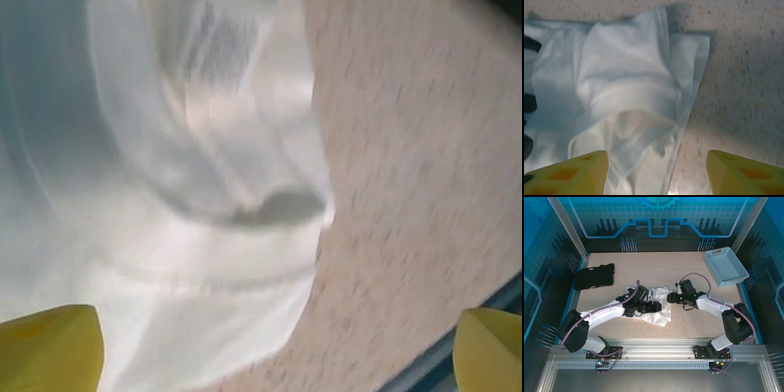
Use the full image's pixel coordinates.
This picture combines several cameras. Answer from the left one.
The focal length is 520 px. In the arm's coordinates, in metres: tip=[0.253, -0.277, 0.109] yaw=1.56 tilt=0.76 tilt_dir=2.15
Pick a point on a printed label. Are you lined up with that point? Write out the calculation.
Printed label: pixel (216, 40)
Spot straight below the gripper: (98, 232)
Offset right in the picture ≈ 0.044 m
Offset up in the picture ≈ 0.064 m
Picture right, in the arm's axes = (cos(yaw), sin(yaw)) = (cos(1.56), sin(1.56)) = (0.011, 1.000)
Picture up, in the arm's axes = (-sin(yaw), cos(yaw)) = (-1.000, 0.011)
Move = offset right · picture right + offset up · picture up = 0.044 · (0.011, 1.000) + 0.064 · (-1.000, 0.011) = (-0.064, 0.045) m
Target = tip + move = (0.253, -0.277) + (-0.064, 0.045) = (0.189, -0.232) m
Length of the move = √((-0.064)² + 0.045²) = 0.078 m
Lined up (within 0.02 m)? 0.078 ≥ 0.02, so no
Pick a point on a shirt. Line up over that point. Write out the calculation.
Shirt: pixel (177, 106)
Spot straight below the gripper: (98, 232)
Offset right in the picture ≈ 0.030 m
Offset up in the picture ≈ 0.040 m
Picture right, in the arm's axes = (cos(yaw), sin(yaw)) = (cos(1.56), sin(1.56)) = (0.011, 1.000)
Picture up, in the arm's axes = (-sin(yaw), cos(yaw)) = (-1.000, 0.011)
Move = offset right · picture right + offset up · picture up = 0.030 · (0.011, 1.000) + 0.040 · (-1.000, 0.011) = (-0.040, 0.030) m
Target = tip + move = (0.253, -0.277) + (-0.040, 0.030) = (0.213, -0.247) m
Length of the move = √((-0.040)² + 0.030²) = 0.050 m
Lined up before the move (within 0.02 m)? 0.050 ≥ 0.02, so no
